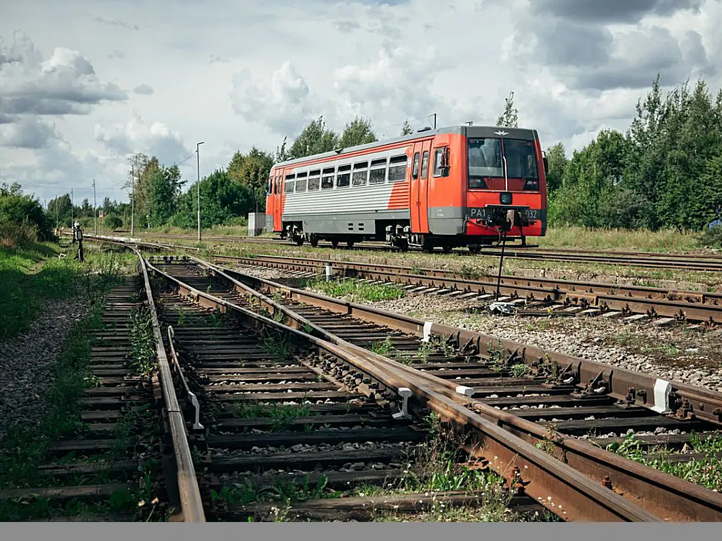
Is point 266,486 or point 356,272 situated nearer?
point 266,486

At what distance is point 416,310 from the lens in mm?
10331

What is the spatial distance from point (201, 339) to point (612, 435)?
15.8 ft

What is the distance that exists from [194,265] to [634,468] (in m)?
17.8

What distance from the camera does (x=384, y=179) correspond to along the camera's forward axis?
1885cm

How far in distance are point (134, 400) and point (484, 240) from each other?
12138mm

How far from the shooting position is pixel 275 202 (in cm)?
2775

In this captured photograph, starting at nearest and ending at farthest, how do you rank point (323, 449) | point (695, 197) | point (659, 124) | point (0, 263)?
point (323, 449) < point (0, 263) < point (659, 124) < point (695, 197)

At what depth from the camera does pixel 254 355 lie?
7.39 metres

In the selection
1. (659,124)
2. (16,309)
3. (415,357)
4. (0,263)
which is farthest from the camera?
(659,124)

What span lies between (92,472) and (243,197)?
32.4m

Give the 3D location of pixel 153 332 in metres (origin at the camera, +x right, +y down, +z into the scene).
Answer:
(-2.05, 0.62, 8.14)

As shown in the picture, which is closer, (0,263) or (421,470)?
(421,470)

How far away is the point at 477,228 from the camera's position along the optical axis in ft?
51.6

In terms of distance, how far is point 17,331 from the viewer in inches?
333

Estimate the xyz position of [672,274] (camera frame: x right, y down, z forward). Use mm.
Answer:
(5137, 69, 13171)

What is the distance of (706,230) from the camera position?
19.5 m

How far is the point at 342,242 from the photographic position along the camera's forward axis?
27845mm

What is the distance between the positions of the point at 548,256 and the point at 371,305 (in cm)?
833

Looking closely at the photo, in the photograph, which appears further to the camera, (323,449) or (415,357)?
(415,357)

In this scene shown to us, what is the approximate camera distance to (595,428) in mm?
4672

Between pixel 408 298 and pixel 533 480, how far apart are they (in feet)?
26.1

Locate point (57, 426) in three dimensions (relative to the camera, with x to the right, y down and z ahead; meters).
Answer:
(-1.73, 0.89, 4.74)
